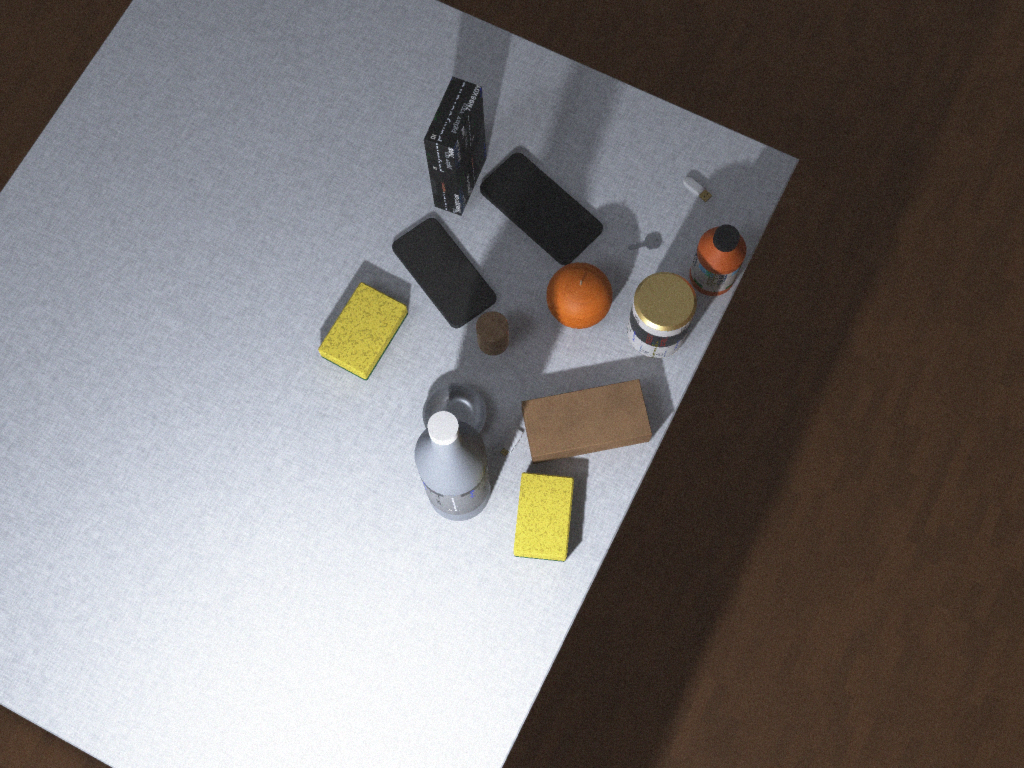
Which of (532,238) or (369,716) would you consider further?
(532,238)

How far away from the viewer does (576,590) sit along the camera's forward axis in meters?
1.444

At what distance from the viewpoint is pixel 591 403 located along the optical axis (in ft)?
4.825

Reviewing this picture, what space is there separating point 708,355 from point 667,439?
0.190m

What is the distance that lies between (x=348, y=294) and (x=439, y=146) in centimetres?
24.6

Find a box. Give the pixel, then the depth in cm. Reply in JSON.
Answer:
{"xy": [586, 421], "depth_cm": 146.4}

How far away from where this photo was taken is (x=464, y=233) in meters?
1.579

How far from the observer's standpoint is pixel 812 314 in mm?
2417

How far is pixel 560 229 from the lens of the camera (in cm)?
157.0

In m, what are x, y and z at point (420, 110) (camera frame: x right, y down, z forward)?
(-0.122, -0.364, 1.631)

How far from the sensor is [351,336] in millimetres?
1510

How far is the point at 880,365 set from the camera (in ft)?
7.824

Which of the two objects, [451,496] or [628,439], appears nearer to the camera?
[451,496]

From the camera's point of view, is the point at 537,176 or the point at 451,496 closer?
the point at 451,496

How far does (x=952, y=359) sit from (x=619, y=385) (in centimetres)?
116.7

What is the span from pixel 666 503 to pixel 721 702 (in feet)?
1.226

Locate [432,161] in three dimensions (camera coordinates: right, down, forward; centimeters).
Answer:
(-9.5, -26.6, 146.3)

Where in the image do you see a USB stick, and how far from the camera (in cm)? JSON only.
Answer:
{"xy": [696, 188], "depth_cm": 158.4}

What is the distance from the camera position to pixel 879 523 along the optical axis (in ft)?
7.529
